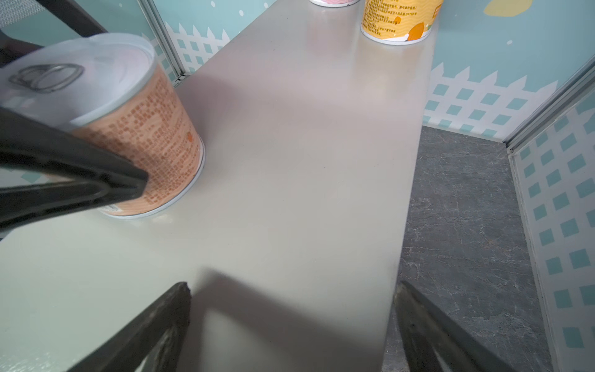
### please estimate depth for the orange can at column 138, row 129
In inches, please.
Somewhere near 3.7in.

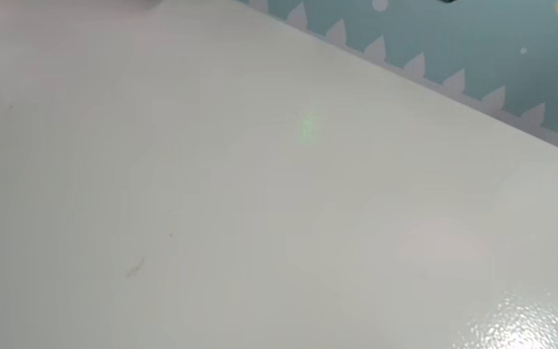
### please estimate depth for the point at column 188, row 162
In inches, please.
Somewhere near 6.7in.

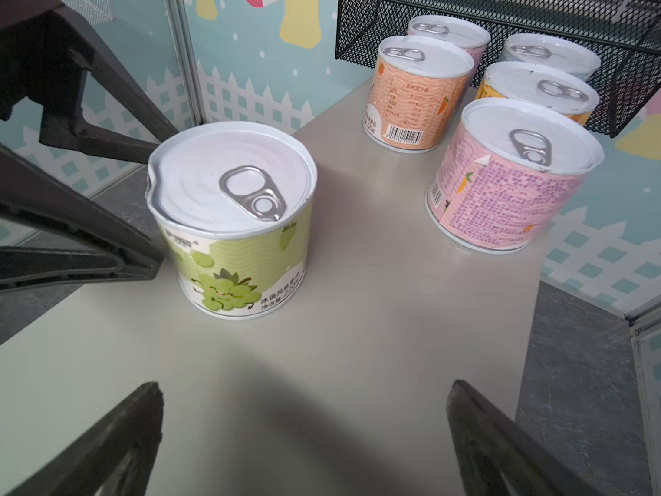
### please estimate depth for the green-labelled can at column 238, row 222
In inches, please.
Somewhere near 4.3in.

